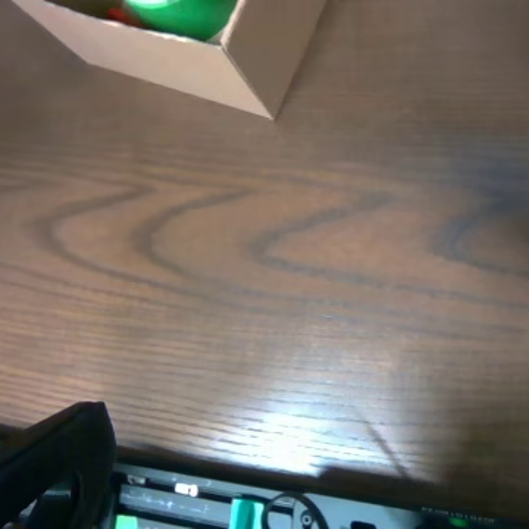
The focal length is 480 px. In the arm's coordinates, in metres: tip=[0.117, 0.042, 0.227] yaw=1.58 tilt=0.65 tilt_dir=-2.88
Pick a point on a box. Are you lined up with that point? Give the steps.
Box: pixel (237, 72)
Where the gripper would land if it went straight down: (402, 381)
Gap right in the image: about -0.099 m
Gap up in the image: about 0.197 m
Image right, in the arm's axes = (cos(yaw), sin(yaw)) = (cos(1.58), sin(1.58)) = (-0.009, 1.000)
Image up, in the arm's axes = (-sin(yaw), cos(yaw)) = (-1.000, -0.009)
Move = gap right * image right + gap up * image up = -0.099 * (-0.009, 1.000) + 0.197 * (-1.000, -0.009) = (-0.196, -0.101) m
New position = tip + move = (0.117, 0.042) + (-0.196, -0.101) = (-0.079, -0.059) m
Length of the move = sqrt((-0.196)^2 + (-0.101)^2) = 0.220 m
Lined up (within 0.02 m)? 0.220 >= 0.02, so no
